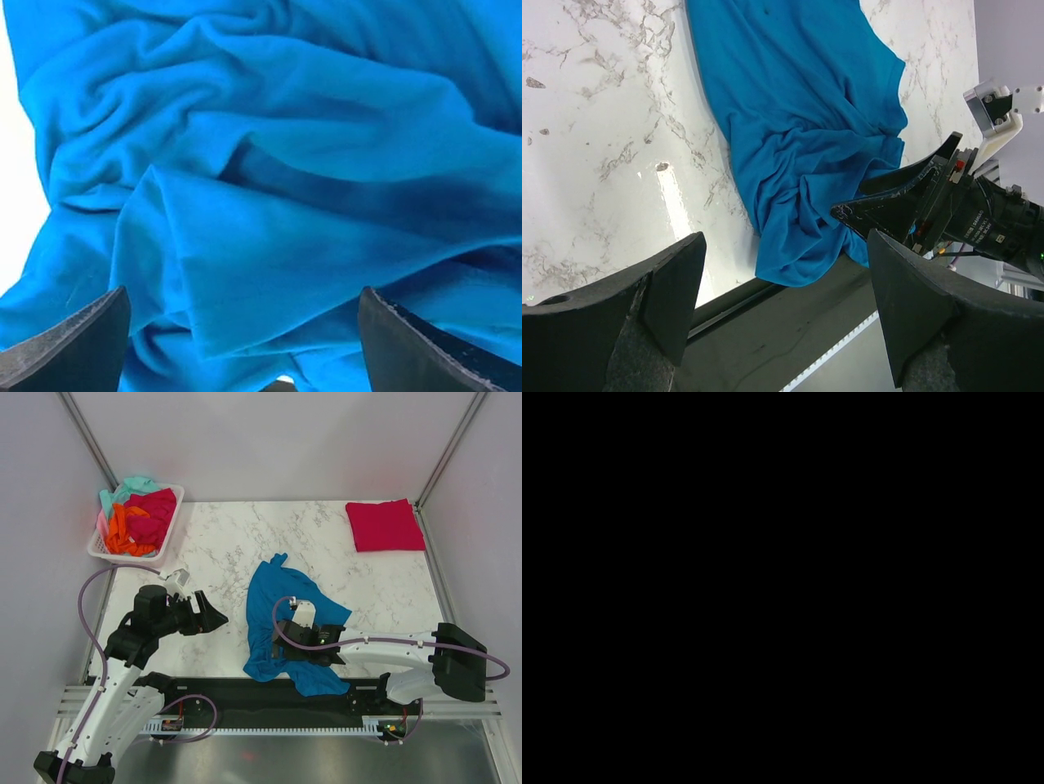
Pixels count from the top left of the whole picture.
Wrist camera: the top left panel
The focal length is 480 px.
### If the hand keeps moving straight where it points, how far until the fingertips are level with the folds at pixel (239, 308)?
0.3 inches

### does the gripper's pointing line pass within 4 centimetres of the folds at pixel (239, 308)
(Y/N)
Y

